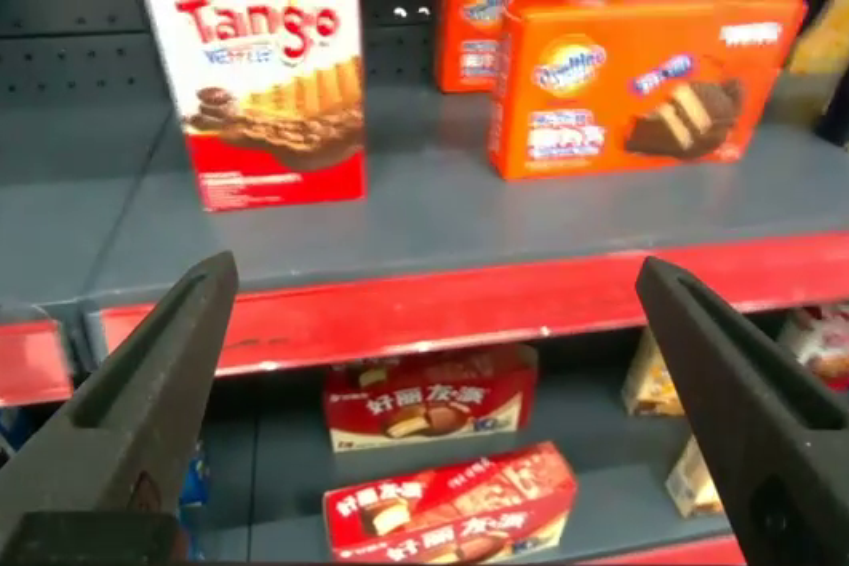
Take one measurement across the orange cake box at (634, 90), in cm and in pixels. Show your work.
True size ≈ 17.8 cm
Opposite edges: (494, 90), (771, 90)
Size in the image = 771 - 494 = 277 px
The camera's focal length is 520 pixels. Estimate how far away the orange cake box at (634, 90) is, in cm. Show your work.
Distance from the camera = focal length × true size / size in the image = 520 × 17.8 / 277 = 33.4 cm
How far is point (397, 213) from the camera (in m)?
0.309
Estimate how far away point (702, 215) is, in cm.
29.9
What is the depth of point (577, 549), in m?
0.551
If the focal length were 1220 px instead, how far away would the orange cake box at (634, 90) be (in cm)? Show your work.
Distance from the camera = focal length × true size / size in the image = 1220 × 17.8 / 277 = 78.4 cm
